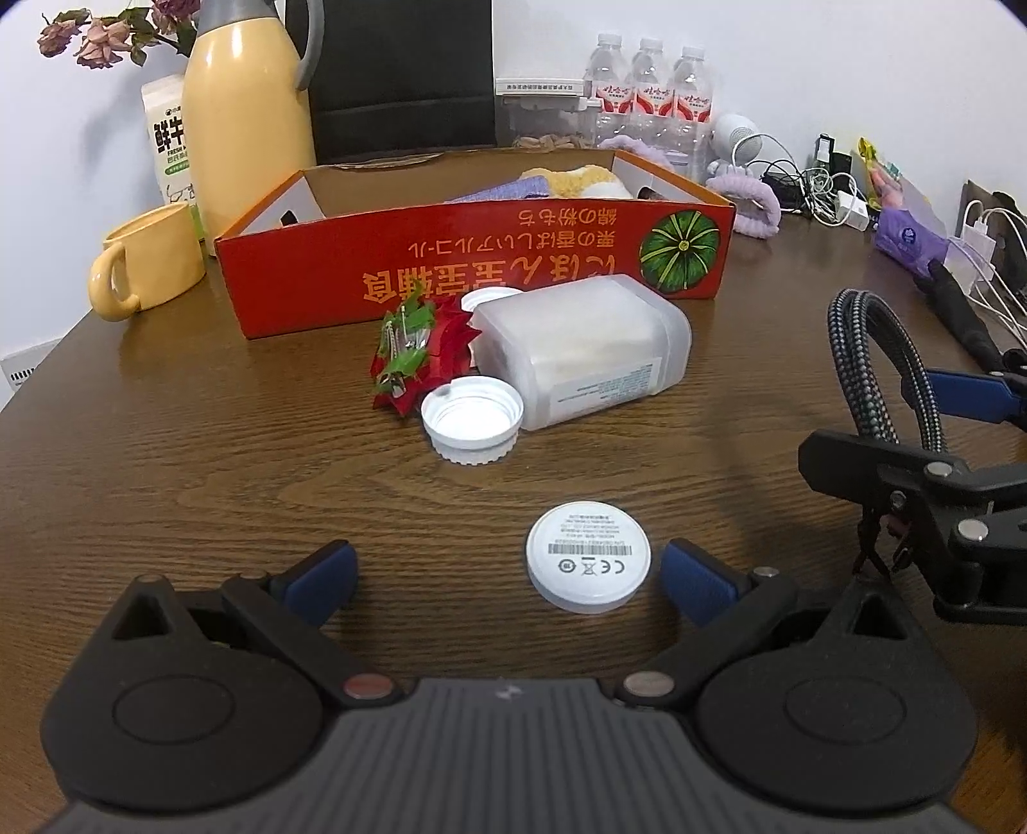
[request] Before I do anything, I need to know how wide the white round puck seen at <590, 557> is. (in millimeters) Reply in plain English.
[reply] Just about 40 mm.
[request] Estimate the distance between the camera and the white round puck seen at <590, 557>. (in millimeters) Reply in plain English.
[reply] 146 mm from the camera.
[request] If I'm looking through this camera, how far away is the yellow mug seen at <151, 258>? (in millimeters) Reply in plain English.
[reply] Looks like 311 mm.
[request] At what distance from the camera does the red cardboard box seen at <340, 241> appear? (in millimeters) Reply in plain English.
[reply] The camera is 242 mm from the red cardboard box seen at <340, 241>.
